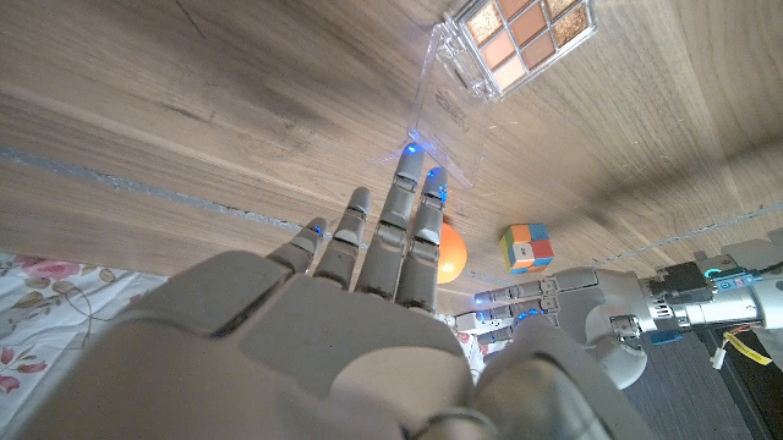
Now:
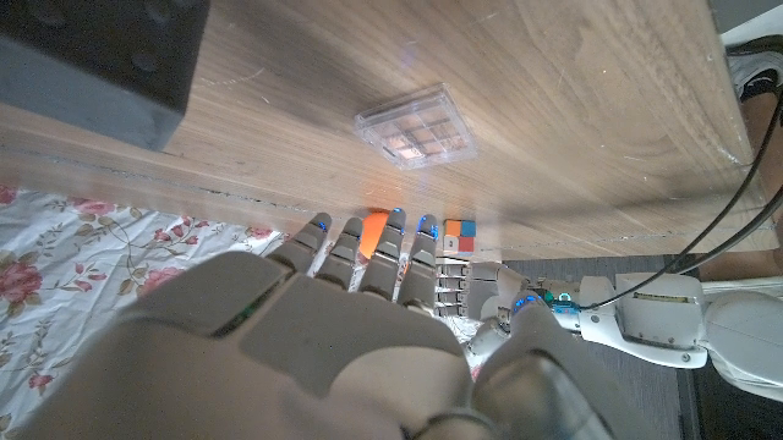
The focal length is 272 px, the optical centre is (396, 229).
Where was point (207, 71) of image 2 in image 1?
out of view
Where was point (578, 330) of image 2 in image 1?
[752, 312]
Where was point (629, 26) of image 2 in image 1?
out of view
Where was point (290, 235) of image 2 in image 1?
hidden
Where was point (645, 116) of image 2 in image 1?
out of view
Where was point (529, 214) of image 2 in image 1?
[616, 194]
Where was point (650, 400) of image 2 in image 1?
out of view
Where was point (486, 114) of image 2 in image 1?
out of view
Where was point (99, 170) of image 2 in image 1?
[78, 177]
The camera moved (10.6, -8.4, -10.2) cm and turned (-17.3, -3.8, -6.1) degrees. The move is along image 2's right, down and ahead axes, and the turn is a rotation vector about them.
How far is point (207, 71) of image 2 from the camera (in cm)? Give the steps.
Match in image 1: out of view, so can't triangulate
Estimated depth ≈ 16.6 cm
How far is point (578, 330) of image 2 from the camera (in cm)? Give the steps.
Match in image 1: (752, 312)
Lens distortion: small
Corrected for the turn = (752, 312) rotated by (17.3, 3.8, 6.1) degrees = (771, 270)
Parallax in x = 771 - 578 = 193 px
Pixels from centre = 771 - 396 = 375 px
Depth = (focal length · move right - pixels from centre · move ahead) / parallax = (272 · 10.6 - 375 · (-10.2)) / 193 = (2883.2 - (-3825)) / 193 = 6708.2 / 193 = 34.8 cm
